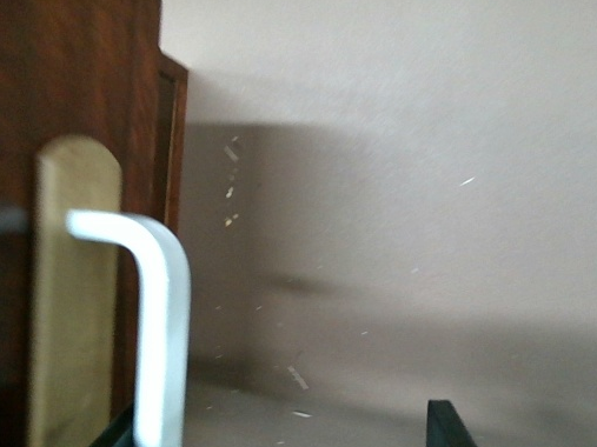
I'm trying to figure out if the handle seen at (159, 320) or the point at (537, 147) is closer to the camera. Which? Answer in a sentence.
Of the two, the handle seen at (159, 320) and the point at (537, 147), the one nearest the camera is the handle seen at (159, 320).
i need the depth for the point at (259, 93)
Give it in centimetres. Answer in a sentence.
Seen from the camera, the point at (259, 93) lies at a depth of 27.9 centimetres.
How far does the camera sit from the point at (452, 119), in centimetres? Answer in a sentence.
Measured from the camera, the point at (452, 119) is 24.3 centimetres away.
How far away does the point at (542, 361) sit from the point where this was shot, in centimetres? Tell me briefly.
The point at (542, 361) sits 22.8 centimetres from the camera.
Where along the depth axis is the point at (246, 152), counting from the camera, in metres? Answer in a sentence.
Relative to the camera, the point at (246, 152) sits at a depth of 0.282 metres.
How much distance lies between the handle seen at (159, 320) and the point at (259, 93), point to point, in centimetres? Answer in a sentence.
The point at (259, 93) lies at a distance from the handle seen at (159, 320) of about 18.6 centimetres.
